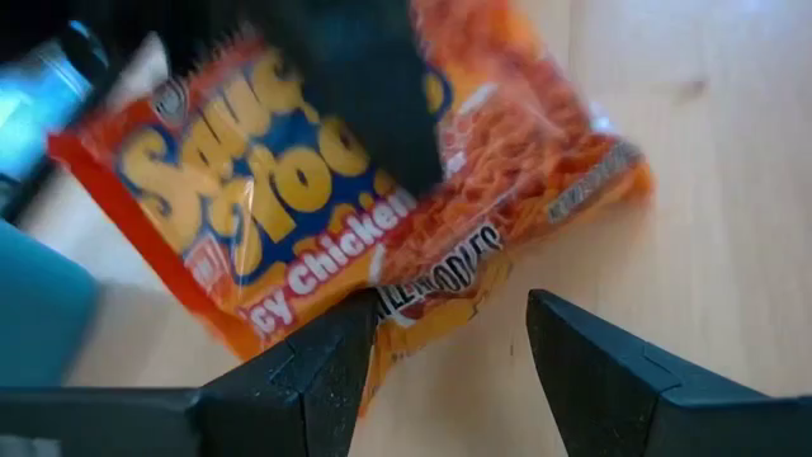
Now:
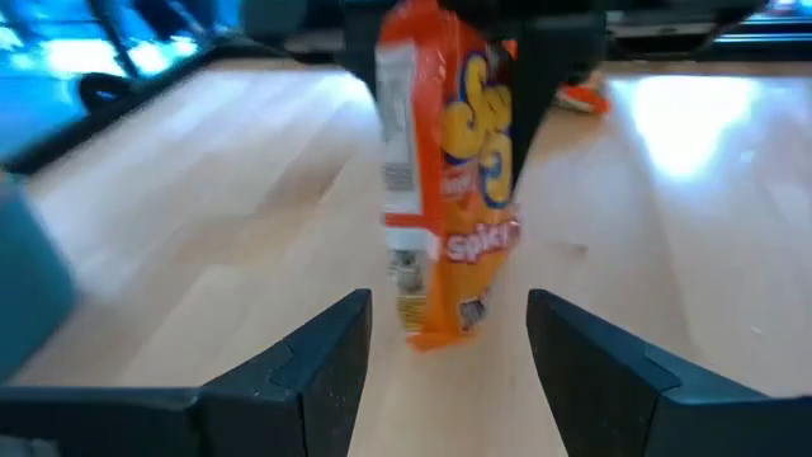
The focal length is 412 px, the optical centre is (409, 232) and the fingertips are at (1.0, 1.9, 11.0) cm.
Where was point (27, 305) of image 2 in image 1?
[34, 319]
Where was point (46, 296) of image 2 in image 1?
[56, 302]
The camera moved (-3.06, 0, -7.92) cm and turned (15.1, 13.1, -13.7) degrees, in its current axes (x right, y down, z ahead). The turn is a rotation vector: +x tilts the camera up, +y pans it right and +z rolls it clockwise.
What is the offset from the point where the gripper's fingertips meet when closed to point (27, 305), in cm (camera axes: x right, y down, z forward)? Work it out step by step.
Match in image 1: (34, 319)
Lens distortion: small
Corrected for the turn = (34, 319) rotated by (-15.1, -13.1, 13.7) degrees = (-265, 342)
Parallax in x = -265 - 27 = -292 px
Pixels from centre = -265 - 409 = -674 px
Depth = (focal length · move right - pixels from centre · move ahead) / parallax = (412 · (-3.06) - (-674) · (-7.92)) / (-292) = (-1260.72 - 5338.08) / (-292) = -6598.8 / (-292) = 22.6 cm
Right of the camera ≈ -21.2 cm
Down from the camera ≈ 4.1 cm
Offset = (right, down, depth) - fingertips = (-21.2, 4.1, 22.6) - (1.0, 1.9, 11.0) = (-22.2, 2.2, 11.6) cm
Between the fingers? no
